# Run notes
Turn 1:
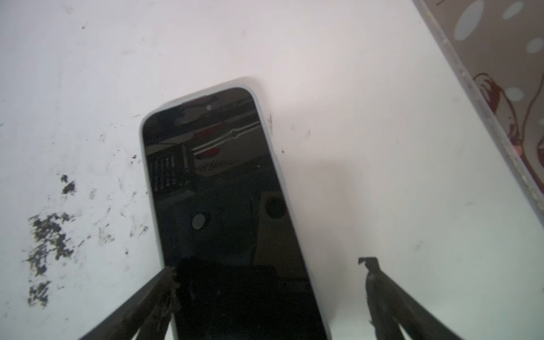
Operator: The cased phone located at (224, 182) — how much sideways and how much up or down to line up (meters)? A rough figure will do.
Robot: 0.03 to the left and 0.03 up
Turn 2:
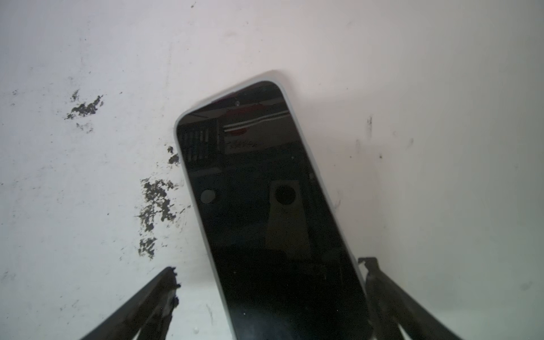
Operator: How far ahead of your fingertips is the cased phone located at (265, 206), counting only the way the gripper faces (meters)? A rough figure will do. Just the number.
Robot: 0.03
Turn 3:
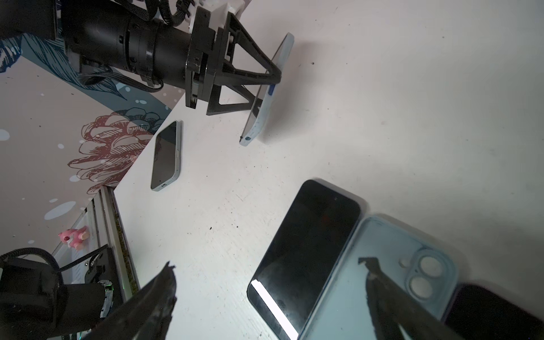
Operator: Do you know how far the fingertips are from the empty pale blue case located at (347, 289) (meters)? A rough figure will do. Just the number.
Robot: 0.12
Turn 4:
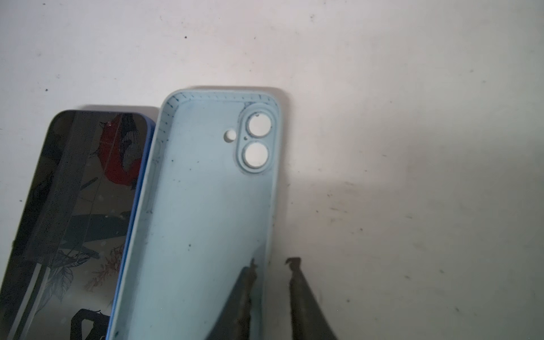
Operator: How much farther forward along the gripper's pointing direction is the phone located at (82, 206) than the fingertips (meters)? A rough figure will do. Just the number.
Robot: 0.03
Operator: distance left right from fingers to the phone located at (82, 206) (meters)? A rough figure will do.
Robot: 0.11 to the left
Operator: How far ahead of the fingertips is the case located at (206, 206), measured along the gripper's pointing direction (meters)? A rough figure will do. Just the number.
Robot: 0.03
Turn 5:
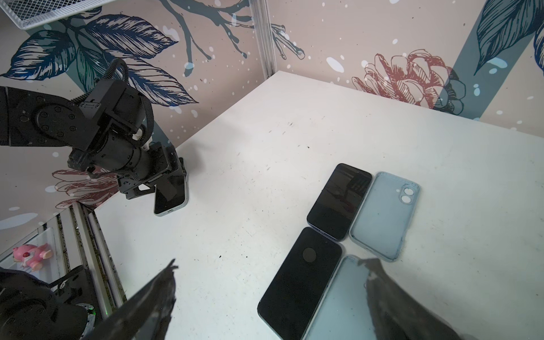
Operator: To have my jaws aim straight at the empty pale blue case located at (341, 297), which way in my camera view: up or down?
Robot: down
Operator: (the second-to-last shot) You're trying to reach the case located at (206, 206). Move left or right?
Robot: left
